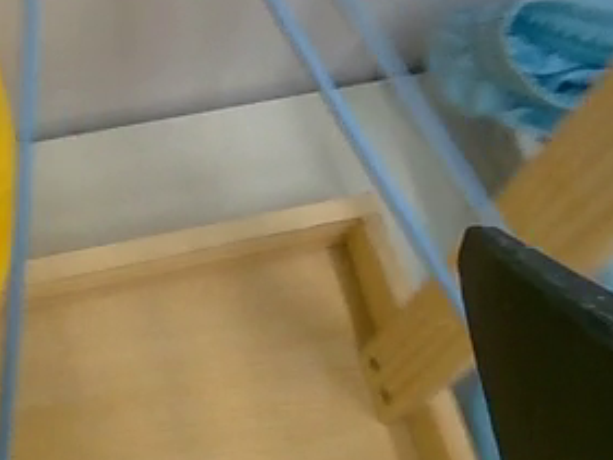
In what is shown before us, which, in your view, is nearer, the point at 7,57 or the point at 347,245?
the point at 7,57

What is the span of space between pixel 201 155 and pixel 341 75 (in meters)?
0.135

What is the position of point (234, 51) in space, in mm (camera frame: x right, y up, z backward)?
(-52, 128, -598)

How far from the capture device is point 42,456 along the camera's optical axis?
0.511 m

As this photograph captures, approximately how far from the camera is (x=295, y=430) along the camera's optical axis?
1.812ft

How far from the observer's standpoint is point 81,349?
21.32 inches

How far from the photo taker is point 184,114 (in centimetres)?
64.9

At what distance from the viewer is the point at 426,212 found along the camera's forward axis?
65.5 cm

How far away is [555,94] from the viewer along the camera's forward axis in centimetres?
54.8

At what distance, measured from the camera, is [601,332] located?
0.101 metres

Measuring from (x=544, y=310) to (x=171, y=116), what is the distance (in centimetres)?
55.5

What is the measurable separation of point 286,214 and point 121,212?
0.396 ft

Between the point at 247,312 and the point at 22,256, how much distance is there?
0.154 m

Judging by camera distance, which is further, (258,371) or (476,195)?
(476,195)

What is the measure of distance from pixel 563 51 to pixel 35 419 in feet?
1.341

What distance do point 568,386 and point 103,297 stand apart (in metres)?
0.478

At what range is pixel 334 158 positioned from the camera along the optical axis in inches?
25.89

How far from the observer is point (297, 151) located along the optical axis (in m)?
0.653

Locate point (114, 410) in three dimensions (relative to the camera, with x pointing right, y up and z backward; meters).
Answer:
(-0.120, -0.112, -0.532)

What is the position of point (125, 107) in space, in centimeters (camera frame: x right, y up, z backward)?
(-13.3, 9.0, -61.3)

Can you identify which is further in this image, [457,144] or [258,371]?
[457,144]
